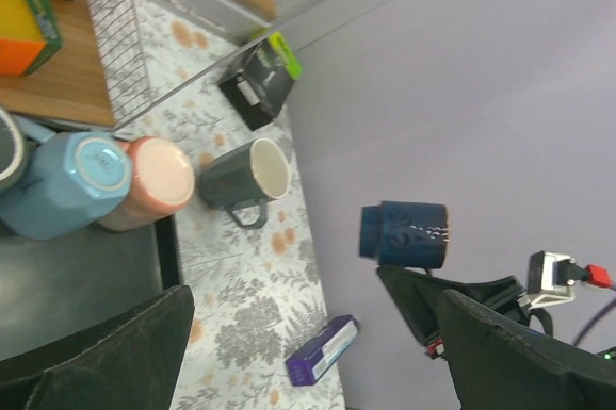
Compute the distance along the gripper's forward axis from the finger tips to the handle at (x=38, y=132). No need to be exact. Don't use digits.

two hundred four millimetres

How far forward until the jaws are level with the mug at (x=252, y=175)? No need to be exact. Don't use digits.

three hundred twenty millimetres

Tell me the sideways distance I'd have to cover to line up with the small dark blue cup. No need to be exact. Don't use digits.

right seventy-seven millimetres

